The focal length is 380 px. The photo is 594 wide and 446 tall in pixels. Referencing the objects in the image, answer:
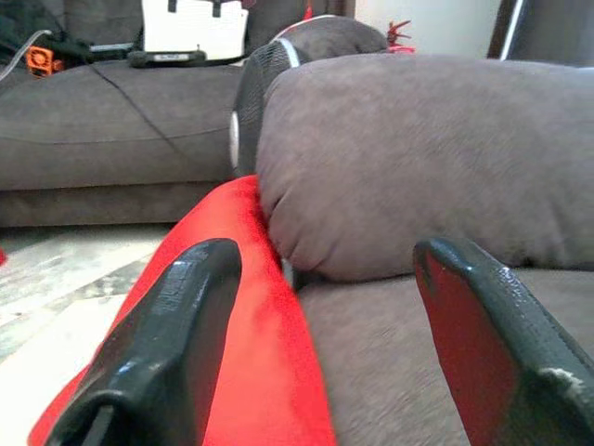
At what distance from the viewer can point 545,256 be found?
304mm

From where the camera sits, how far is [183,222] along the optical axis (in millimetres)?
407

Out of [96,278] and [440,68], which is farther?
[96,278]

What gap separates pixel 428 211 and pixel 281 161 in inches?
4.86

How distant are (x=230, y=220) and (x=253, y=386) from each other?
18.5 cm

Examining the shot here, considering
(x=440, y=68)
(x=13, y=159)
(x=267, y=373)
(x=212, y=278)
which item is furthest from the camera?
(x=13, y=159)

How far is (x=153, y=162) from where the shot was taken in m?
0.86

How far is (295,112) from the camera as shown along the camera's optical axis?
328 mm

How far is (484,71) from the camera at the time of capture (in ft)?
1.15

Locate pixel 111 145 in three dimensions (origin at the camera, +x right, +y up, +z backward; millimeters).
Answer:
(-413, 163, -838)

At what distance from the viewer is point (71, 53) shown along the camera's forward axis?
3.520 feet

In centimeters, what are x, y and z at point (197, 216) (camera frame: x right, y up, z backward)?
(-10.2, 0.1, -38.3)

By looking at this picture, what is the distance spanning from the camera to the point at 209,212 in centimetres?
37.8

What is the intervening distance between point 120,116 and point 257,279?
2.329 ft

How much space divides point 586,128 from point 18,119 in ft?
3.33

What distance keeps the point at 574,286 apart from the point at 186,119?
2.495 feet

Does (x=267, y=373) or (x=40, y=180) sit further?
(x=40, y=180)

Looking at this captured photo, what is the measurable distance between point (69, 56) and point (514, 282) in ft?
4.31

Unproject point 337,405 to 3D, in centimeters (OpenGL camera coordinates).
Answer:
(2.4, -10.9, -21.9)

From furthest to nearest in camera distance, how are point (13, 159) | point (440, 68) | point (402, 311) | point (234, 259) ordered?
point (13, 159) > point (440, 68) > point (402, 311) > point (234, 259)

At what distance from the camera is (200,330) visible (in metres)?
0.07

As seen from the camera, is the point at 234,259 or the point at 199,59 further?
the point at 199,59

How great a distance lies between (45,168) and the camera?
857mm
